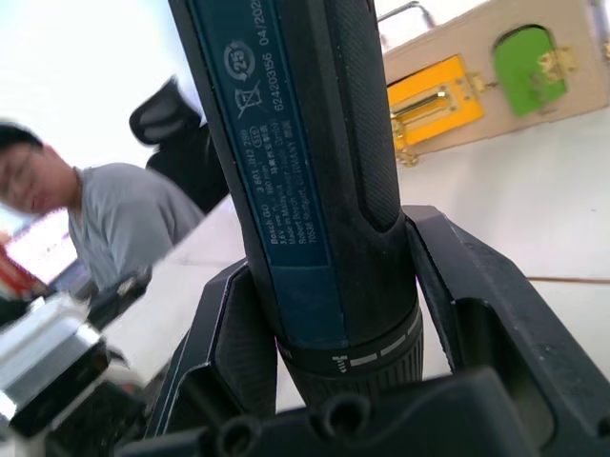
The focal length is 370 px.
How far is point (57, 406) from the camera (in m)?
0.138
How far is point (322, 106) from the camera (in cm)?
6.0
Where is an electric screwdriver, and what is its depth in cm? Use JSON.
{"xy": [289, 70], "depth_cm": 5.8}
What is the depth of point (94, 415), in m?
0.144
